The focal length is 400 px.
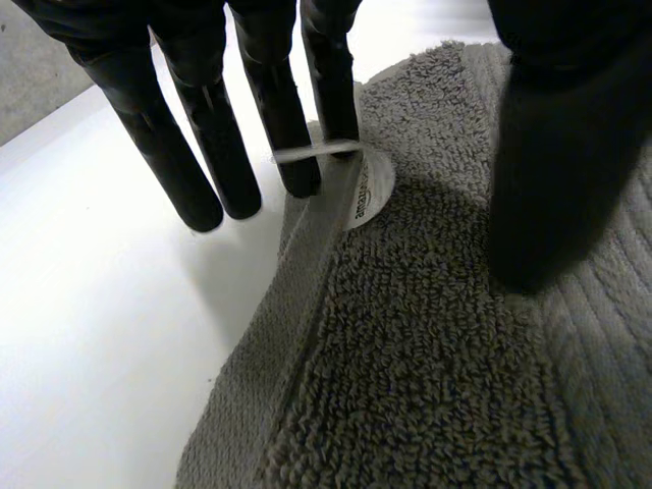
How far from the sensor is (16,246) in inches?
11.84

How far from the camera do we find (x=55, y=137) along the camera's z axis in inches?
17.09

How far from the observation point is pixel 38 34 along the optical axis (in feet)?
1.638

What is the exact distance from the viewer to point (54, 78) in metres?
0.526

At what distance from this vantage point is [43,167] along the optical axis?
1.248ft

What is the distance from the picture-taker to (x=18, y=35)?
1.605ft

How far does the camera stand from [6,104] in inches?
20.08
